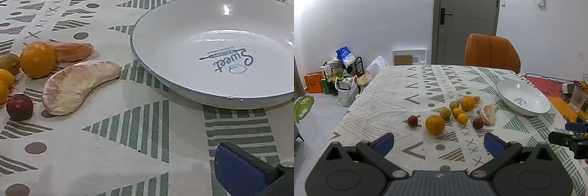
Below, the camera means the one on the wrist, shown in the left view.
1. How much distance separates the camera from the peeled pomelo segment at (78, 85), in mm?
334 mm.
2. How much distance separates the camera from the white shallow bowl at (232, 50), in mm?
362 mm.
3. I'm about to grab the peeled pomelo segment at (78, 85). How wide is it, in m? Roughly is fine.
0.04 m.
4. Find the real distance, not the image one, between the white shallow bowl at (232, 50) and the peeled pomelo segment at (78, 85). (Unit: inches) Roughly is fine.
7 in.
